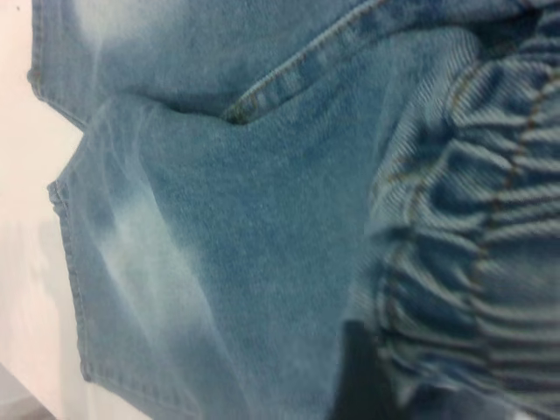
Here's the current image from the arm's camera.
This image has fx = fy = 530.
How far does point (195,63) lie from the point of view of this shot, in mm? Return JSON.
=> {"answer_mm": 278}
is point (296,326) behind point (204,387) depth-wise
Return JSON.
=> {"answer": false}
Which would the camera see as farther away: point (112,325) or point (306,97)? Return JSON.
=> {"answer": "point (112,325)"}
Can you tell how much farther the camera is from point (95,408) than from point (216,250), in mm? Return JSON.
=> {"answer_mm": 191}
What's the spatial distance between point (112,325) and point (204,387), in mm? Return JSON.
=> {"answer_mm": 128}
